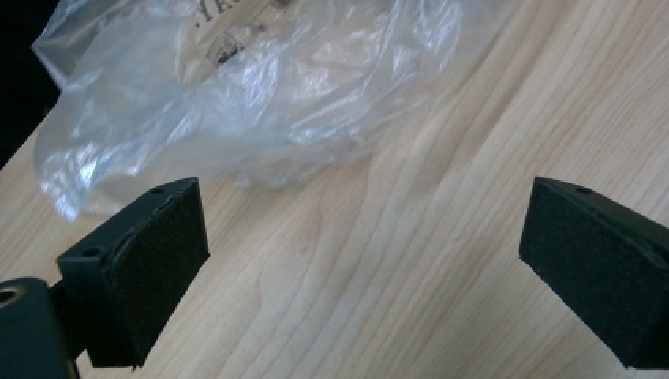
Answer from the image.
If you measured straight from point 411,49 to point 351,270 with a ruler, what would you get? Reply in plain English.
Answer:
That's roughly 12.5 cm.
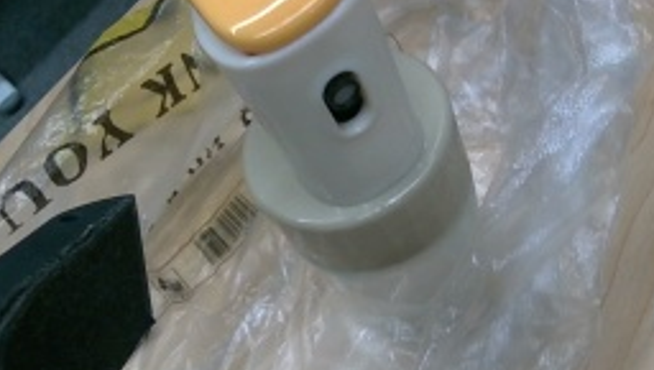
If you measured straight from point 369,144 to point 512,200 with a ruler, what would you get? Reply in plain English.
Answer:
That's roughly 7.1 cm.
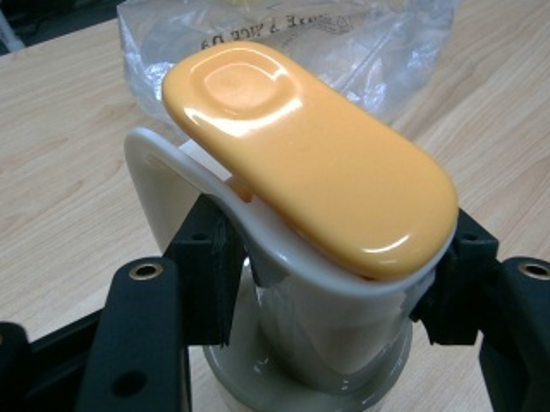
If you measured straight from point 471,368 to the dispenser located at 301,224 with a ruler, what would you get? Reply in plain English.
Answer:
That's roughly 17.1 cm.
